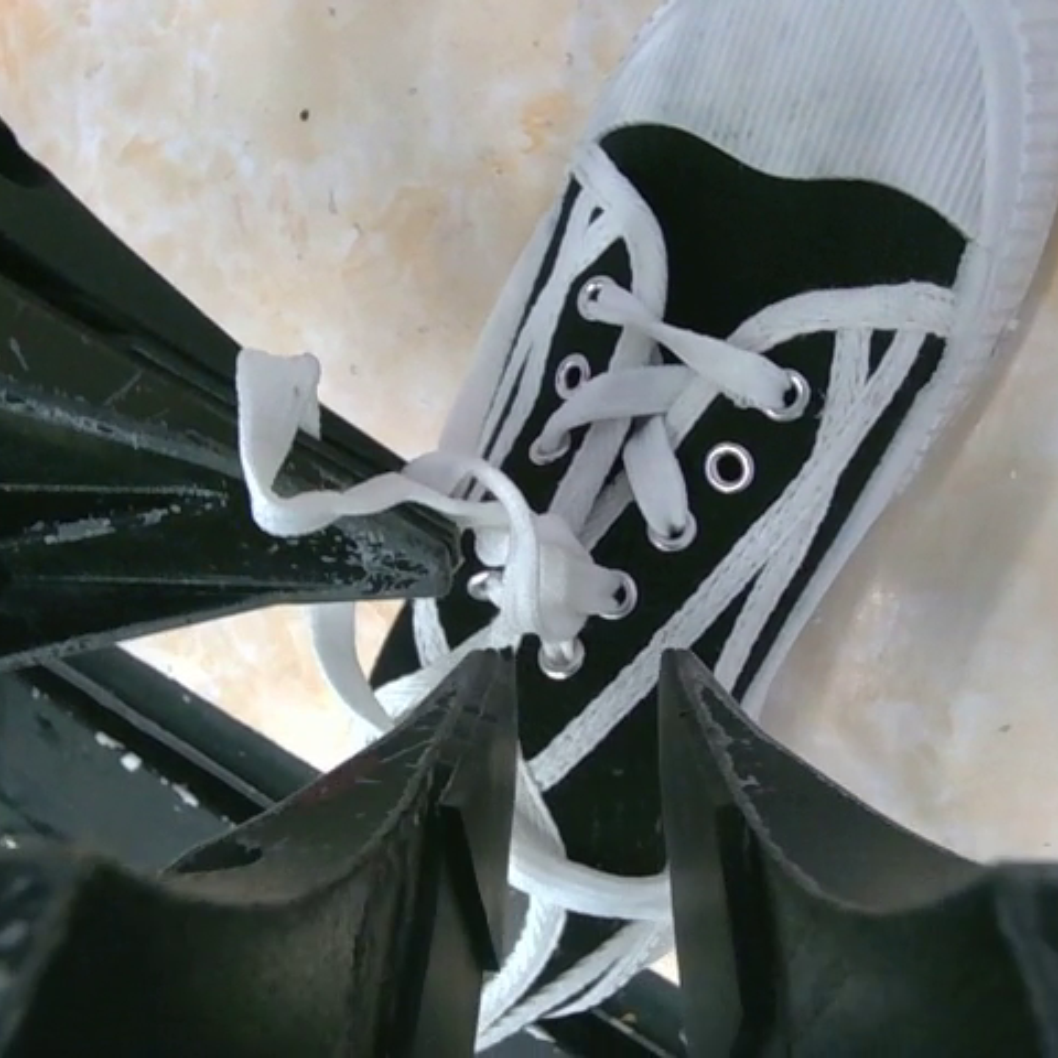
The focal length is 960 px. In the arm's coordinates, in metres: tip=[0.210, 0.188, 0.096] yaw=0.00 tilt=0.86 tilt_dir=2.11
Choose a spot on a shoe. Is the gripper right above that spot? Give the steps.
Shoe: pixel (765, 292)
Going straight down, the gripper lands at: (640, 638)
Offset right in the picture ≈ 0.014 m
Offset up in the picture ≈ 0.059 m
Picture right, in the arm's axes = (cos(yaw), sin(yaw)) = (cos(0.00), sin(0.00)) = (1.000, 0.000)
Picture up, in the arm's axes = (-sin(yaw), cos(yaw)) = (0.000, 1.000)
Move = offset right × picture right + offset up × picture up = 0.014 × (1.000, 0.000) + 0.059 × (0.000, 1.000) = (0.014, 0.059) m
Goal = tip + move = (0.210, 0.188) + (0.014, 0.059) = (0.224, 0.247) m
Length of the move = √(0.014² + 0.059²) = 0.061 m
Lined up (within 0.02 m)? 0.061 ≥ 0.02, so no
